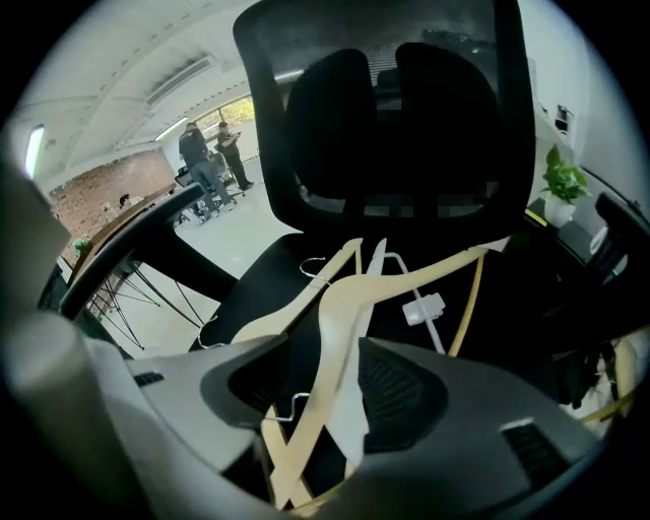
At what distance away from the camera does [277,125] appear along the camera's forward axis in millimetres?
199

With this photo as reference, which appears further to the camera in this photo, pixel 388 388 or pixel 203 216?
pixel 203 216

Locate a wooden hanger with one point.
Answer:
(331,345)

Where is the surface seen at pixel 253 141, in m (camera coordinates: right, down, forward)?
(-1.932, -3.266, 3.498)

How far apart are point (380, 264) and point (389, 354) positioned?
165 millimetres

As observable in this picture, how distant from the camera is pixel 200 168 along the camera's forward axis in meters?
1.70

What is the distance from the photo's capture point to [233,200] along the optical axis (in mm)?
2596

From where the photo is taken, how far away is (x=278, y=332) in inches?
6.76

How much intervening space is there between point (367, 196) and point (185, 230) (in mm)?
3486

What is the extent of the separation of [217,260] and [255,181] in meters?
2.72

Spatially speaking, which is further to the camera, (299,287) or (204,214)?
(204,214)

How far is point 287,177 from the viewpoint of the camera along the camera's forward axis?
0.26 metres

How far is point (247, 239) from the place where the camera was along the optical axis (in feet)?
5.65

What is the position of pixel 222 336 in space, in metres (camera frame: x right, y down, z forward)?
(-0.137, 0.110, 0.177)

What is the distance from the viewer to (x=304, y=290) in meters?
0.22

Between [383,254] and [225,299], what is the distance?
26.8 centimetres

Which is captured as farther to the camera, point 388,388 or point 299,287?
point 299,287

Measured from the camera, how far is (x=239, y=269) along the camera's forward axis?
137.3cm
